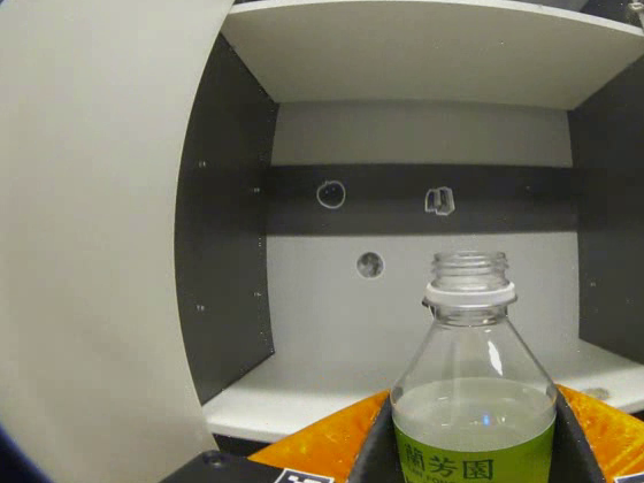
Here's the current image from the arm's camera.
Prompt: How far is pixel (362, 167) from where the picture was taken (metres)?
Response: approx. 0.516 metres

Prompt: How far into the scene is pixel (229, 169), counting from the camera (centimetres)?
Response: approx. 40.6 centimetres

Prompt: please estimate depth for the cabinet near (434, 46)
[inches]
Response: approx. 13.7 inches

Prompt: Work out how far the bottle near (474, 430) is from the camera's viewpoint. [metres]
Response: approx. 0.092 metres

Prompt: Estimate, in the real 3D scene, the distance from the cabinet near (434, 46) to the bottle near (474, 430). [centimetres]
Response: approx. 40.8 centimetres

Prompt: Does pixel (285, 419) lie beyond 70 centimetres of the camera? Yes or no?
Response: no

